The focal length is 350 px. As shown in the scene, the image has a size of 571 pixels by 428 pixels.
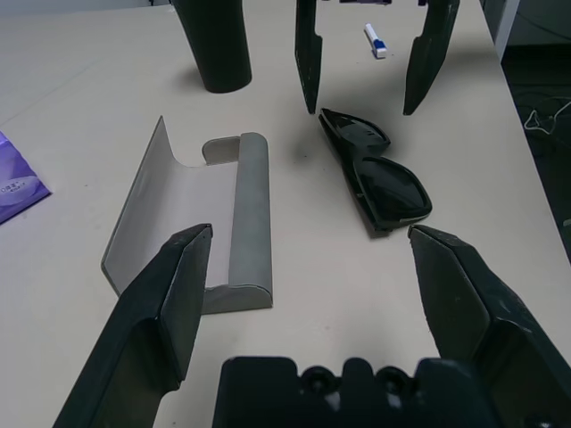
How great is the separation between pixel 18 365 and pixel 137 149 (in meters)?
0.217

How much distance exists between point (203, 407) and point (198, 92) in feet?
1.192

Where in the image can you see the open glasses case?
(251, 205)

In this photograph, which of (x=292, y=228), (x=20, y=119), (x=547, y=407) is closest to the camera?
(x=547, y=407)

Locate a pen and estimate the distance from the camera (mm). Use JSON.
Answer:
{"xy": [376, 42], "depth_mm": 436}

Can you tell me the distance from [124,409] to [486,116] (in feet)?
1.103

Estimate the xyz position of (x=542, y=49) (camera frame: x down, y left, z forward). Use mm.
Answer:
(-861, -1334, 1814)

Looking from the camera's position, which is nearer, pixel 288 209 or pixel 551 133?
pixel 288 209

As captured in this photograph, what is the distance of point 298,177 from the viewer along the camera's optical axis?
0.925ft

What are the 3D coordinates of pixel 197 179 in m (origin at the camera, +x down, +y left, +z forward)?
(-0.030, 0.076, 0.300)

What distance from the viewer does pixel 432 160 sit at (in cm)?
27.1

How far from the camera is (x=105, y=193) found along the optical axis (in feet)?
1.008

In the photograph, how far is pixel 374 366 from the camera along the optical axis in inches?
6.64

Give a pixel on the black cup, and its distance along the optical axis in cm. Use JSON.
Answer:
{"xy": [215, 44], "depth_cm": 37.3}

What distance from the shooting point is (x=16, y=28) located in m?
0.835

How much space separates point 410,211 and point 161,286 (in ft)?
0.600

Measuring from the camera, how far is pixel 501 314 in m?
0.077

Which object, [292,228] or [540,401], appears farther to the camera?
[292,228]

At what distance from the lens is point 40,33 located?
76.9cm

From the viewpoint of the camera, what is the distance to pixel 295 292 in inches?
8.12
